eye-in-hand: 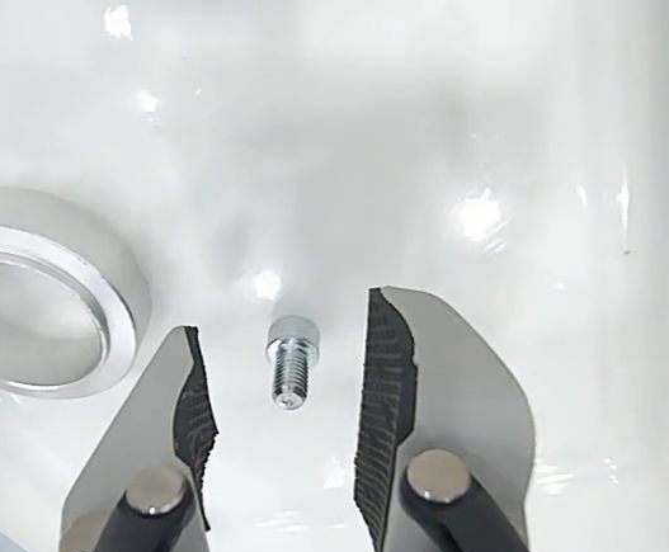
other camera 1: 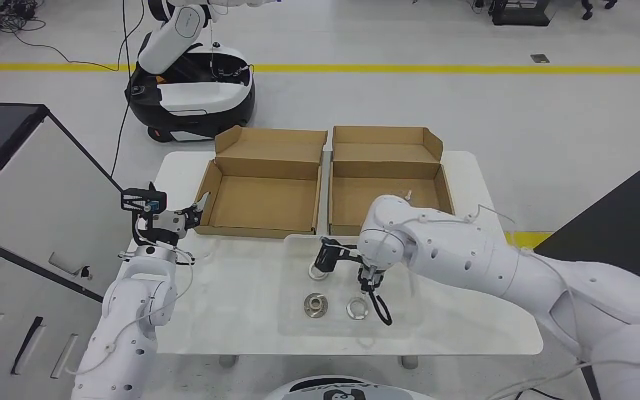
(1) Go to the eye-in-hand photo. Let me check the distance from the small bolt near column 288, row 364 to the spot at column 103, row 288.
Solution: roughly 1.7 inches
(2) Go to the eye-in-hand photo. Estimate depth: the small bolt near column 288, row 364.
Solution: roughly 5.6 inches
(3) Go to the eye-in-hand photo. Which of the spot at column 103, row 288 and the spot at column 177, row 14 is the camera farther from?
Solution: the spot at column 103, row 288
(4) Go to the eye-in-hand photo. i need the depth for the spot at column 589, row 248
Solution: roughly 5.1 inches
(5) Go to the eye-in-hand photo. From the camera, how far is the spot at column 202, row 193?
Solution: roughly 4.9 inches
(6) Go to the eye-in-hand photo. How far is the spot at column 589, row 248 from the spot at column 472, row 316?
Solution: roughly 1.2 inches
